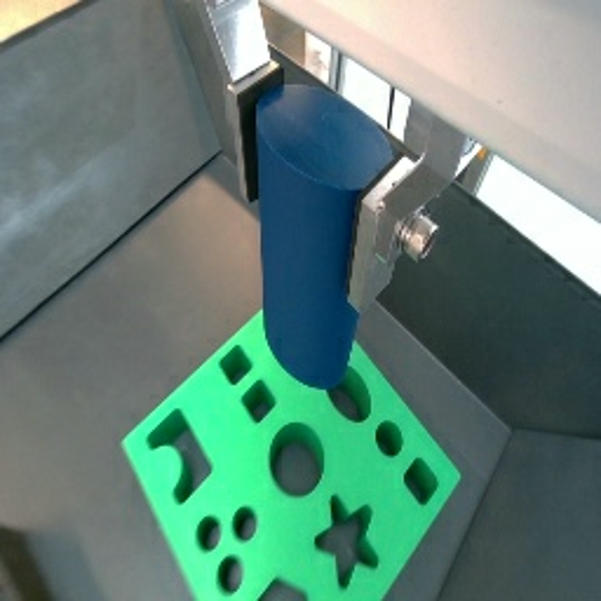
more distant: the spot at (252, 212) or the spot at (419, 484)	The spot at (252, 212)
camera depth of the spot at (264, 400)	408 millimetres
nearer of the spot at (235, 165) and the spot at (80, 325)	The spot at (80, 325)
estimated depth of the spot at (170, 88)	533 millimetres
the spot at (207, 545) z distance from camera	342 millimetres
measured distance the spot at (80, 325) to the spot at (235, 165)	276 millimetres
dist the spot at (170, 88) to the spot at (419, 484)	512 millimetres
